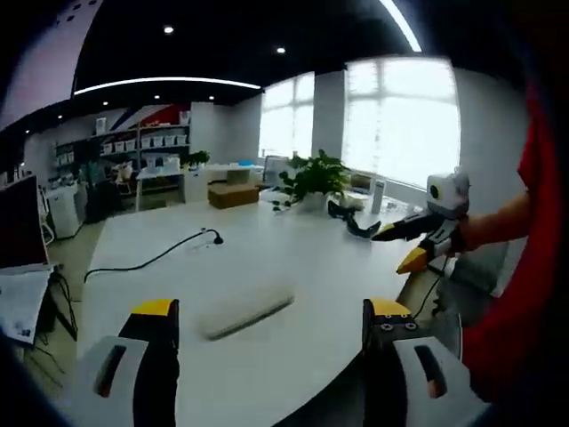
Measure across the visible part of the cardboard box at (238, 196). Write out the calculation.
True size ≈ 32.5 cm
Edge pixels: (208, 196), (258, 196)
Apparent size = 258 − 208 = 50 px
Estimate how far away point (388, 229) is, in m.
0.282
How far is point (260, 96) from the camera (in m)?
4.409
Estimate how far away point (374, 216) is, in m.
1.128
